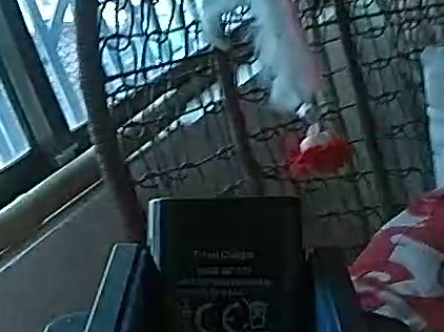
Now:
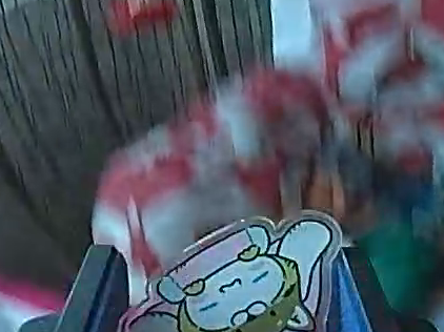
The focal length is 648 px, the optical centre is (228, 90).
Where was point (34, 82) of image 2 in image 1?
hidden
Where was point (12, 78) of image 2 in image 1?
hidden
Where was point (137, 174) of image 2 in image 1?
hidden
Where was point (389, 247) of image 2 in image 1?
out of view
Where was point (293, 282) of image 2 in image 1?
out of view
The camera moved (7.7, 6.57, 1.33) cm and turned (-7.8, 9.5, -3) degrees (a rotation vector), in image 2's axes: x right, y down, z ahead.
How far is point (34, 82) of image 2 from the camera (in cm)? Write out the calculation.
Same point in image 1: hidden, so can't triangulate
Depth ~ 73.1 cm
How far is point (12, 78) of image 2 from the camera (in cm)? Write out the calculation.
Same point in image 1: hidden, so can't triangulate
Depth ~ 70.5 cm
